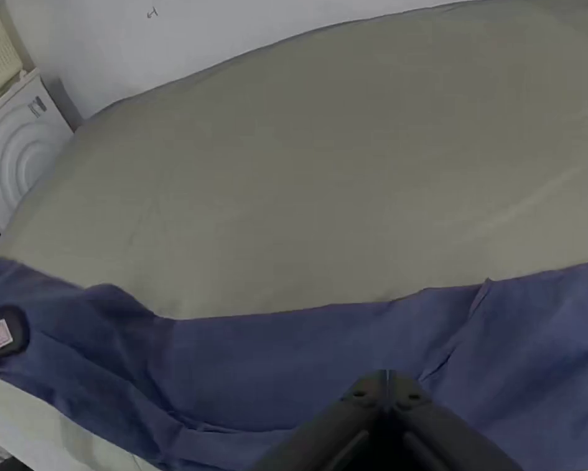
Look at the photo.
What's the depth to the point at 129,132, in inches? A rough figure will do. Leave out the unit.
38

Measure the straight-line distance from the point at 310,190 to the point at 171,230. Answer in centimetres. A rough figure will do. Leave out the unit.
21

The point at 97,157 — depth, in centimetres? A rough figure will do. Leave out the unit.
93

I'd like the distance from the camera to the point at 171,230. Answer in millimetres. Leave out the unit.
501

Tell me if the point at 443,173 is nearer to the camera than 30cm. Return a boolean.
False

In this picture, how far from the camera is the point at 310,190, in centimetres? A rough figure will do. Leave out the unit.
44

